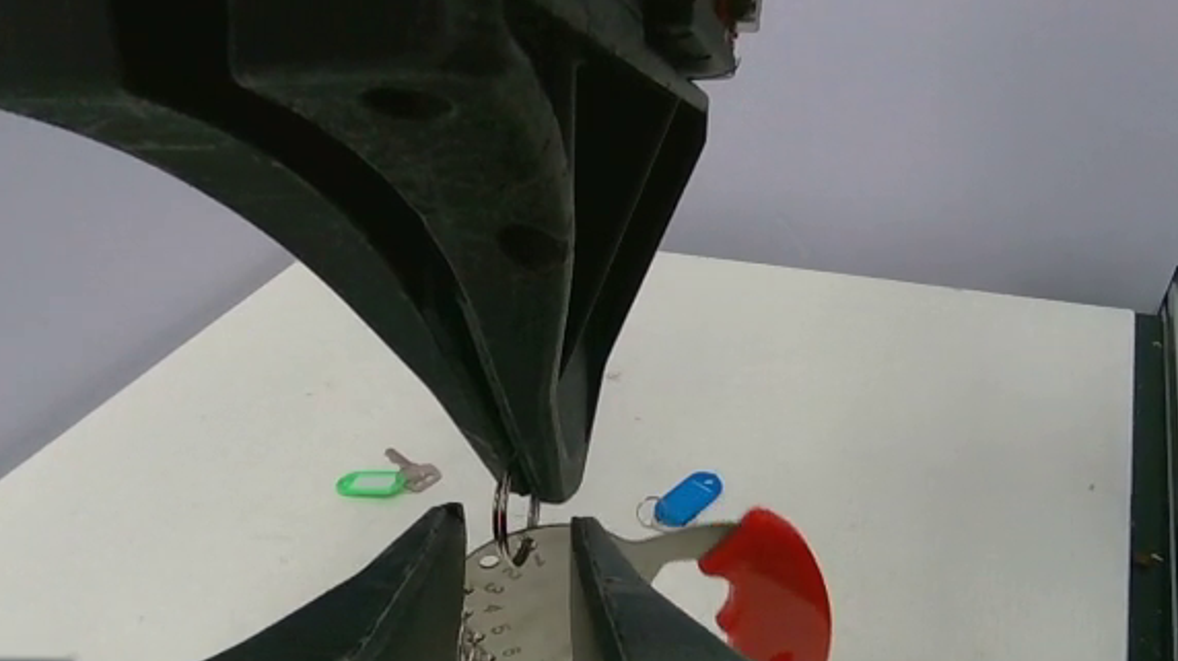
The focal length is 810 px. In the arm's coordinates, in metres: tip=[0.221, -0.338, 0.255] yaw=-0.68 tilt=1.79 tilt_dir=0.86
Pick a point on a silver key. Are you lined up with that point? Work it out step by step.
Silver key: pixel (417, 474)
Spot straight below the gripper: (512, 530)
Error right in the image ~ -0.112 m
Error up in the image ~ 0.298 m
Image right, in the arm's axes = (cos(yaw), sin(yaw)) = (cos(-0.68), sin(-0.68)) = (0.778, -0.629)
Image up, in the arm's axes = (-sin(yaw), cos(yaw)) = (0.629, 0.778)
Move = error right * image right + error up * image up = -0.112 * (0.778, -0.629) + 0.298 * (0.629, 0.778) = (0.100, 0.302) m
Target = tip + move = (0.221, -0.338) + (0.100, 0.302) = (0.321, -0.036) m
Length of the move = sqrt(0.100**2 + 0.302**2) = 0.318 m
Lined up (within 0.02 m)? 0.318 >= 0.02, so no
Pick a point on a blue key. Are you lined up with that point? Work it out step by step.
Blue key: pixel (697, 491)
Spot straight below the gripper: (512, 530)
Error right in the image ~ 0.065 m
Error up in the image ~ 0.256 m
Image right, in the arm's axes = (cos(yaw), sin(yaw)) = (cos(-0.68), sin(-0.68)) = (0.778, -0.629)
Image up, in the arm's axes = (-sin(yaw), cos(yaw)) = (0.629, 0.778)
Move = error right * image right + error up * image up = 0.065 * (0.778, -0.629) + 0.256 * (0.629, 0.778) = (0.212, 0.158) m
Target = tip + move = (0.221, -0.338) + (0.212, 0.158) = (0.433, -0.180) m
Length of the move = sqrt(0.212**2 + 0.158**2) = 0.264 m
Lined up (within 0.02 m)? 0.264 >= 0.02, so no
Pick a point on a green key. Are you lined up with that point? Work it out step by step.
Green key: pixel (367, 480)
Spot straight below the gripper: (512, 530)
Error right in the image ~ -0.144 m
Error up in the image ~ 0.295 m
Image right, in the arm's axes = (cos(yaw), sin(yaw)) = (cos(-0.68), sin(-0.68)) = (0.778, -0.629)
Image up, in the arm's axes = (-sin(yaw), cos(yaw)) = (0.629, 0.778)
Move = error right * image right + error up * image up = -0.144 * (0.778, -0.629) + 0.295 * (0.629, 0.778) = (0.074, 0.320) m
Target = tip + move = (0.221, -0.338) + (0.074, 0.320) = (0.295, -0.018) m
Length of the move = sqrt(0.074**2 + 0.320**2) = 0.328 m
Lined up (within 0.02 m)? 0.328 >= 0.02, so no
